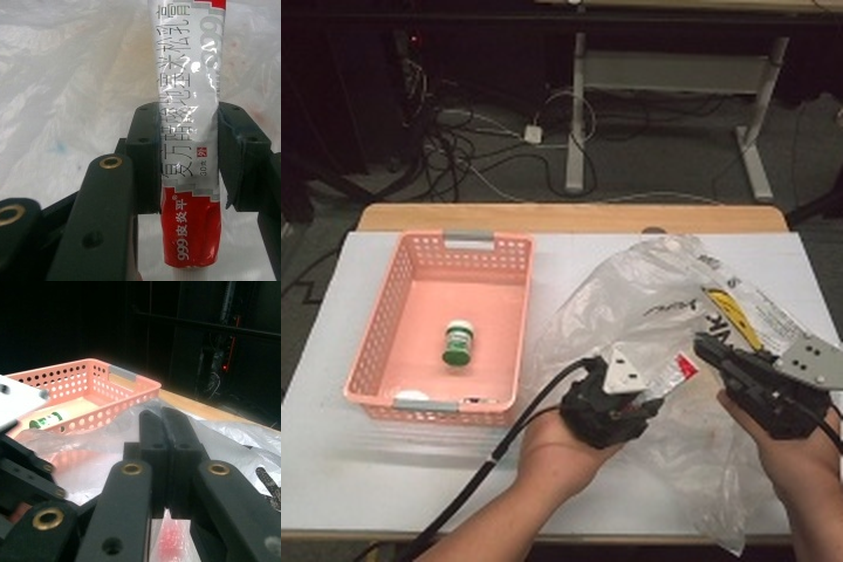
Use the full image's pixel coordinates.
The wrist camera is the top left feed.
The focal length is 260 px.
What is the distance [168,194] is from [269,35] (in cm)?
21.6

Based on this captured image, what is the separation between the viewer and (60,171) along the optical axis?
0.174 metres

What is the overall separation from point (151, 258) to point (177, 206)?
65mm

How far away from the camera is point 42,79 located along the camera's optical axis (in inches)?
8.58

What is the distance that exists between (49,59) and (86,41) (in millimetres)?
37

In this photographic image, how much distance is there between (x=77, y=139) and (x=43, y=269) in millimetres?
127

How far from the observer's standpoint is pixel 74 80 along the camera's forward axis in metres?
0.216

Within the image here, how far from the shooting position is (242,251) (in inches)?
5.45

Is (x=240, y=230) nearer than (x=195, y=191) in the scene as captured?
No

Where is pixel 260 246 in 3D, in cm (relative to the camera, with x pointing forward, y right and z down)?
(13.9, 6.9, 6.2)

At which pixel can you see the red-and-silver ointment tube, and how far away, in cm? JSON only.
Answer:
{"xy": [190, 135], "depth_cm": 9.6}

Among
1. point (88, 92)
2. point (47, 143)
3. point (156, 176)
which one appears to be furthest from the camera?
point (88, 92)

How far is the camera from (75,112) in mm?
198

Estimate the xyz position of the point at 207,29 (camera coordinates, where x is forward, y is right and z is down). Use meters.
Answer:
(0.089, 0.024, -0.040)

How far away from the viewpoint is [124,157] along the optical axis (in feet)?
0.267

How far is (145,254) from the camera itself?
0.468ft

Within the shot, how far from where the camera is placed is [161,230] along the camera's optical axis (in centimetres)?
14.9

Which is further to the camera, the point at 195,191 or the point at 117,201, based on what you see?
the point at 195,191
